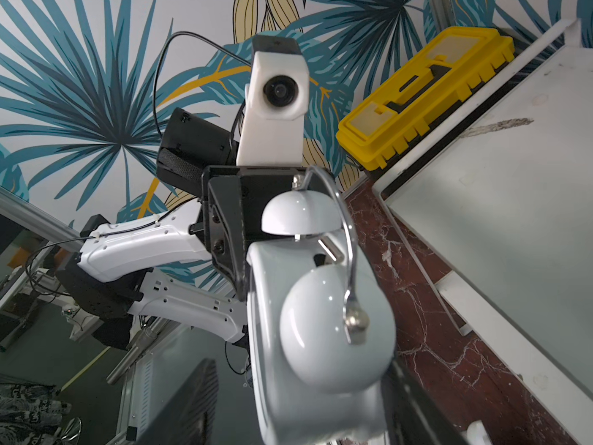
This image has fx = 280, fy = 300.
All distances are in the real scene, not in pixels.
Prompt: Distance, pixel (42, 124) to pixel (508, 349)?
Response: 81.7 cm

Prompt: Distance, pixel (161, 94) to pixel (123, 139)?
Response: 12.3 cm

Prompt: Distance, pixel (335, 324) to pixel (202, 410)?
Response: 4.4 cm

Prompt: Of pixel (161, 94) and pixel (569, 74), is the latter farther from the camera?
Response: nope

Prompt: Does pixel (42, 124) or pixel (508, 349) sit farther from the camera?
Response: pixel (42, 124)

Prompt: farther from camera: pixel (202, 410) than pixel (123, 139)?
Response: nope

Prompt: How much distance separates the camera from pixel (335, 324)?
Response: 8.5 cm

